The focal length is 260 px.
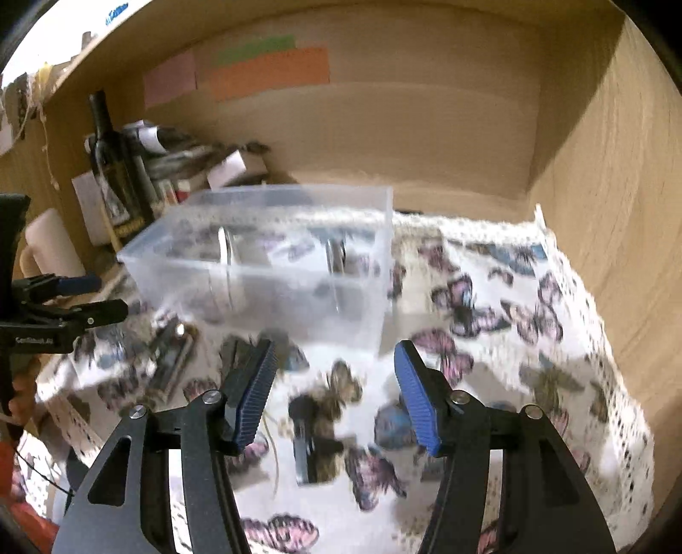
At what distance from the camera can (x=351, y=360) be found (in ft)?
0.633

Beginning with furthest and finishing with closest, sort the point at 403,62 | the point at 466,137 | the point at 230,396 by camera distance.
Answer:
the point at 466,137 → the point at 403,62 → the point at 230,396

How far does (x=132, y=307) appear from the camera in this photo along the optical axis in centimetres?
24.6

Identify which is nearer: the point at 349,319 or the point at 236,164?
the point at 349,319

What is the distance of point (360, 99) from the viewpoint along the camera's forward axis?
309mm

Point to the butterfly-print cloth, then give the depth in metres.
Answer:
(490, 307), 0.221 metres

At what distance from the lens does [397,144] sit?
1.120 feet

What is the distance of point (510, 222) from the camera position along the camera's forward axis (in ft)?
1.177

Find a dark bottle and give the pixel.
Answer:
[113,166]

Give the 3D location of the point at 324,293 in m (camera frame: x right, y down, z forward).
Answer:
(-0.007, 0.007, 0.166)

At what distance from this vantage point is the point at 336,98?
0.314 m

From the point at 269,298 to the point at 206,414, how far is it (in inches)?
4.82

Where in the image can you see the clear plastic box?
(273, 264)

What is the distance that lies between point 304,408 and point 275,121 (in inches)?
15.61

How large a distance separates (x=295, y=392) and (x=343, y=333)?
0.181ft

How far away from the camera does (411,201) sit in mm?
393

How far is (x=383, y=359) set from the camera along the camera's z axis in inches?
7.54

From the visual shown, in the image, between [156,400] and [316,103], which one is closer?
[156,400]

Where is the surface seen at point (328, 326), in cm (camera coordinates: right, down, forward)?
(-0.5, 3.1, 18.8)

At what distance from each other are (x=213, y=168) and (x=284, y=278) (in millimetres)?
294
